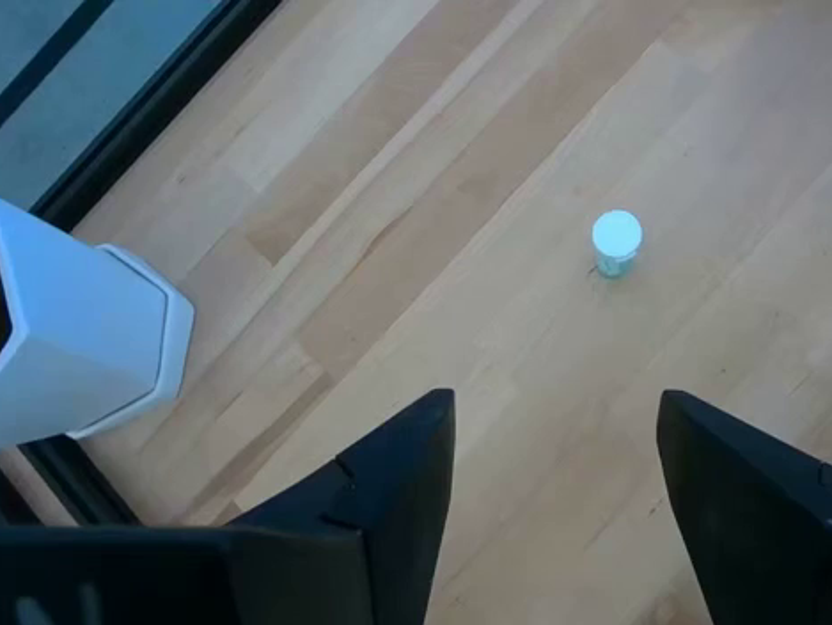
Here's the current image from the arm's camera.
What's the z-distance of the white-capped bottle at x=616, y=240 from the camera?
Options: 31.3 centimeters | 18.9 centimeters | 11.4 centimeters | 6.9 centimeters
31.3 centimeters
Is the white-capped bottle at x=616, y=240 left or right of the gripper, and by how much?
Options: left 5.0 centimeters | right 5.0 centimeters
right 5.0 centimeters
